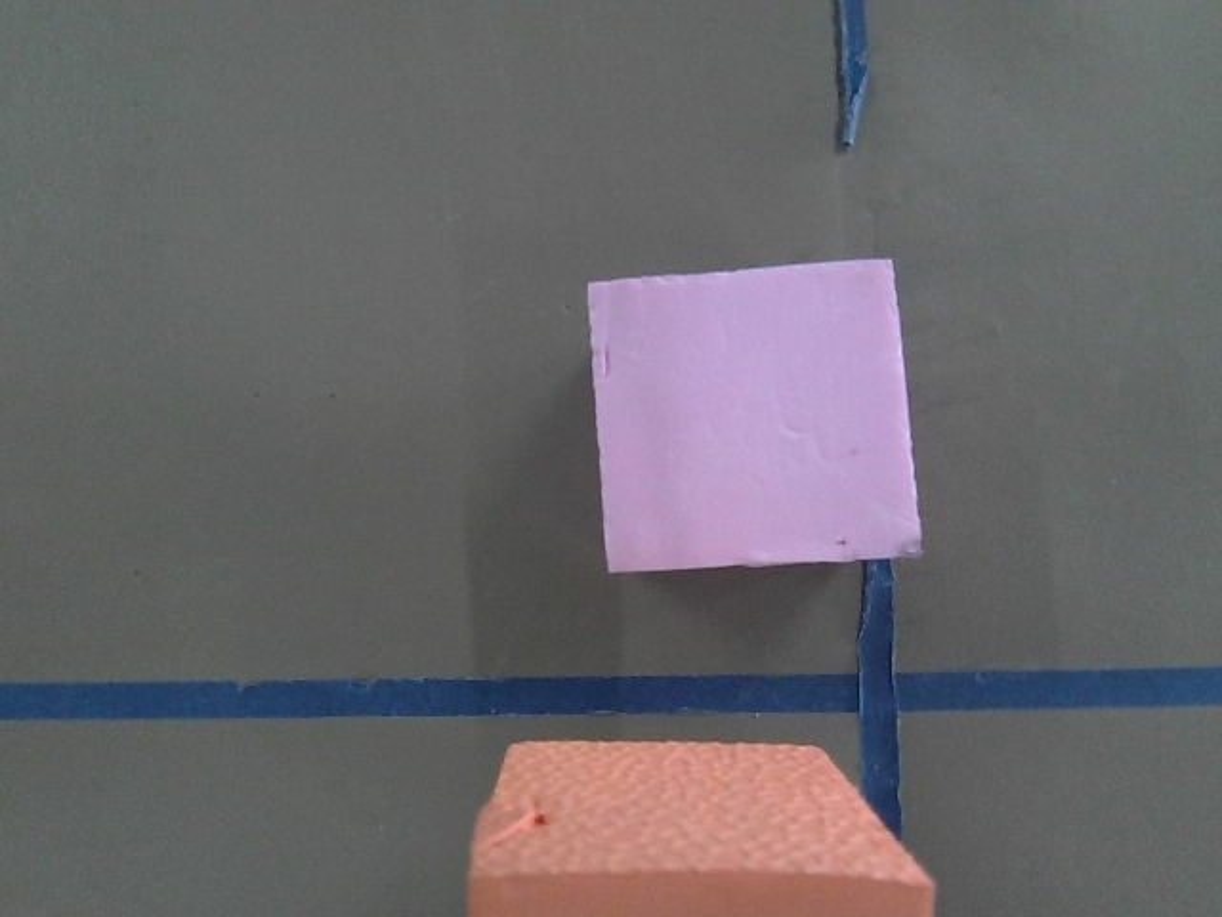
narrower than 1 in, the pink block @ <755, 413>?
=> no
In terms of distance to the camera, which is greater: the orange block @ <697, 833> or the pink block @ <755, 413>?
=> the pink block
